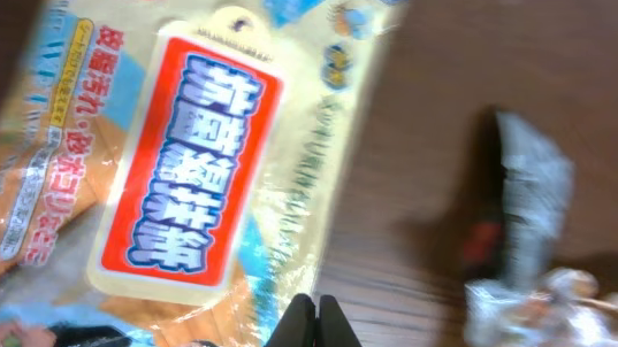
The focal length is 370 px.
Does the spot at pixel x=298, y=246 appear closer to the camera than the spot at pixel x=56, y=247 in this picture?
No.
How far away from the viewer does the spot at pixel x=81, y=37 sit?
Looking through the camera, the spot at pixel x=81, y=37 is about 145 mm away.
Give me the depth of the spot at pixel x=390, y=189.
The range from the camera to the spot at pixel x=390, y=189 is 207 mm.
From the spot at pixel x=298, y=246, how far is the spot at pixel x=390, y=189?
The distance separating the spot at pixel x=298, y=246 and the spot at pixel x=390, y=189 is roughly 61 mm.
